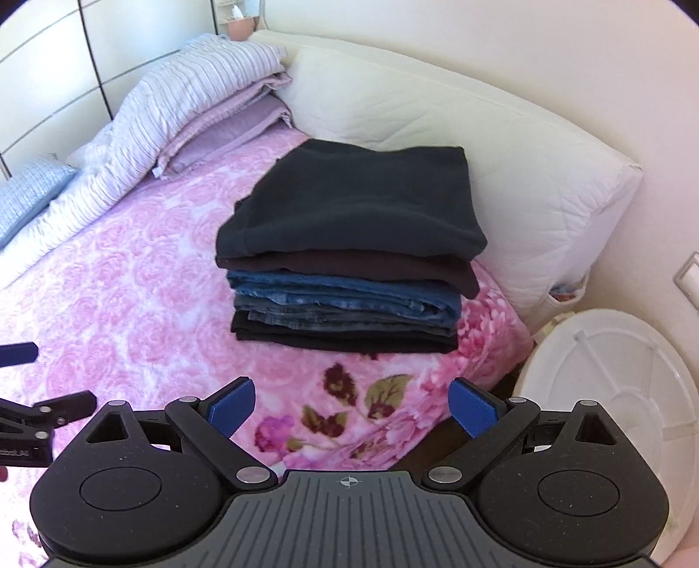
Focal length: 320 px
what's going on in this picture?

a black gripper with blue pads is in front of a bed with a pink floral cover, with a stack of folded dark clothes on it and pillows and bedding behind.

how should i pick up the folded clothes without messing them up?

support the stack from underneath and keep it level so the layers don't slide apart.

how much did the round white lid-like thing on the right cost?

can't tell from a photo

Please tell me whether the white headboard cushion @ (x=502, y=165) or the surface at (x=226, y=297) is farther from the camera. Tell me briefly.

The surface at (x=226, y=297).

